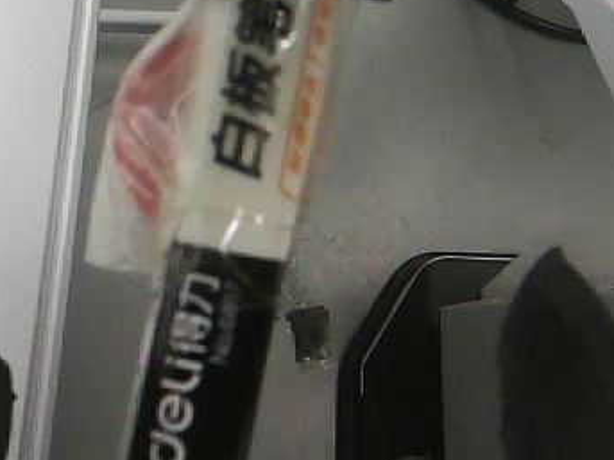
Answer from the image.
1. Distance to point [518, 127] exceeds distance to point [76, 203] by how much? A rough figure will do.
80 cm
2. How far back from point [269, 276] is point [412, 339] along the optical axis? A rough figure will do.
88 cm
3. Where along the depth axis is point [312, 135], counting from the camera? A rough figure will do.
11 cm
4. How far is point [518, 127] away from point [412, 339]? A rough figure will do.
40 cm
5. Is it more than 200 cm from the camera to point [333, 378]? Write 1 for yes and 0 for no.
0
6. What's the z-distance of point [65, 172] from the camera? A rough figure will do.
42 cm
